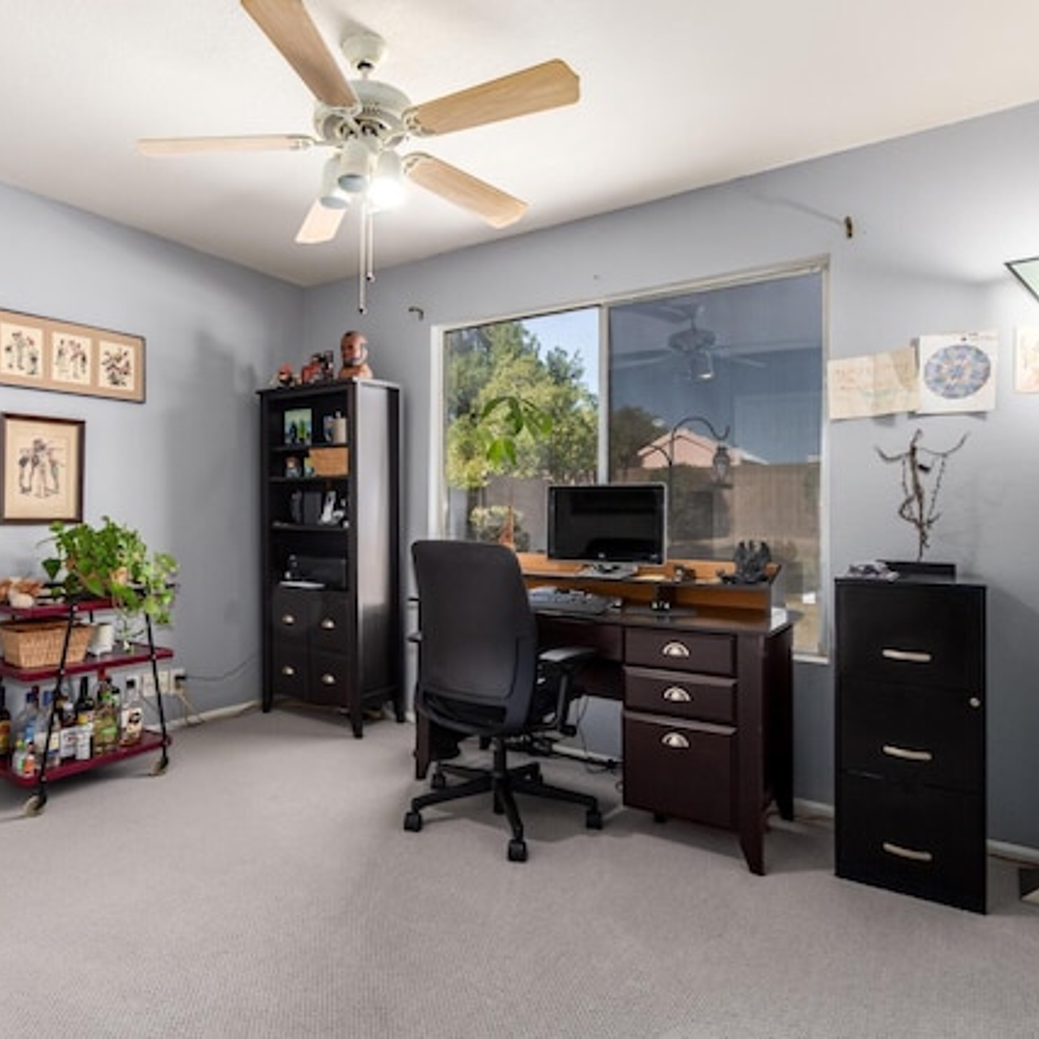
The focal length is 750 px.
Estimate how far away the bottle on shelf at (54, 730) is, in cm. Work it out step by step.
Opposite edges: (55, 691), (50, 770)
Actual size ≈ 32.8 cm
Apparent size = √((55 − 50)² + (770 − 691)²) = 79 px
Distance = focal length × actual size ÷ apparent size = 750 × 32.8 ÷ 79 = 311.4 cm
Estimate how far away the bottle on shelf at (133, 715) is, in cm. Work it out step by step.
Opposite edges: (131, 677), (130, 745)
Actual size ≈ 30.9 cm
Apparent size = √((131 − 130)² + (745 − 677)²) = 68 px
Distance = focal length × actual size ÷ apparent size = 750 × 30.9 ÷ 68 = 340.8 cm
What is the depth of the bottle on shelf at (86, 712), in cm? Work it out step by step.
Opposite edges: (85, 675), (84, 760)
Actual size ≈ 36.4 cm
Apparent size = √((85 − 84)² + (760 − 675)²) = 85 px
Distance = focal length × actual size ÷ apparent size = 750 × 36.4 ÷ 85 = 321.2 cm
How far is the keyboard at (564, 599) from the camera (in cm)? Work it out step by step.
Opposite edges: (528, 596), (611, 604)
Actual size ≈ 35.1 cm
Apparent size = √((611 − 528)² + (604 − 596)²) = 83 px
Distance = focal length × actual size ÷ apparent size = 750 × 35.1 ÷ 83 = 317.2 cm
